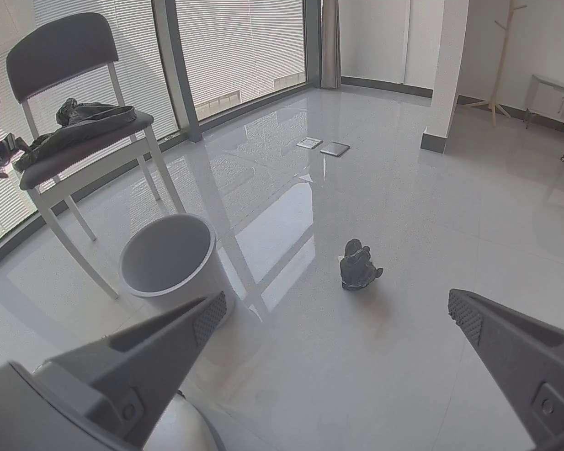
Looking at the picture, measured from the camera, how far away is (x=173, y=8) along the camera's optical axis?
92.3cm

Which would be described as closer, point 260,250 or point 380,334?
point 380,334

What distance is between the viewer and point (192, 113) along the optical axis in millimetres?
1331

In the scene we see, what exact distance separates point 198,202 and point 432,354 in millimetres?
965

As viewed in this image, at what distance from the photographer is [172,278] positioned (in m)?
0.652

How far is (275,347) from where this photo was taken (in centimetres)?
55.9

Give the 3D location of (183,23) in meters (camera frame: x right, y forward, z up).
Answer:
(-0.686, 1.124, 1.191)

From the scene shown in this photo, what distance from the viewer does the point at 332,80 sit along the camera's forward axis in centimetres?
201.7

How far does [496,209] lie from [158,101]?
1.868m

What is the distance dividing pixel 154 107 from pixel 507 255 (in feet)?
6.156

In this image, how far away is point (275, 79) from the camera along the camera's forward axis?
6.193 feet

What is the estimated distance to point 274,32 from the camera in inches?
64.20

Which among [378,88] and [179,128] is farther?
[378,88]

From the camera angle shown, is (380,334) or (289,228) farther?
(289,228)

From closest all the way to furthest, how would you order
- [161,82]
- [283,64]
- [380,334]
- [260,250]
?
[380,334] → [260,250] → [161,82] → [283,64]

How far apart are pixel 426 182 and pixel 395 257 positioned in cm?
45.6

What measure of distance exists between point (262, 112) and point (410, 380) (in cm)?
184.5

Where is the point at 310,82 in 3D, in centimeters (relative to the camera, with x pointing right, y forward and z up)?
(25.1, 215.5, 146.5)

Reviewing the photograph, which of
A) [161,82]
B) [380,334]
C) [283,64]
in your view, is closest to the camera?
[380,334]

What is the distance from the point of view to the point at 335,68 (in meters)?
1.937

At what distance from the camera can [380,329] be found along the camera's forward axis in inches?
21.13

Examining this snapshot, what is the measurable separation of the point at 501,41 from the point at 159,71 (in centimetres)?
254.1

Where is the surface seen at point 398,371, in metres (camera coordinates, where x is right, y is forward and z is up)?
(0.240, 0.459, -0.342)
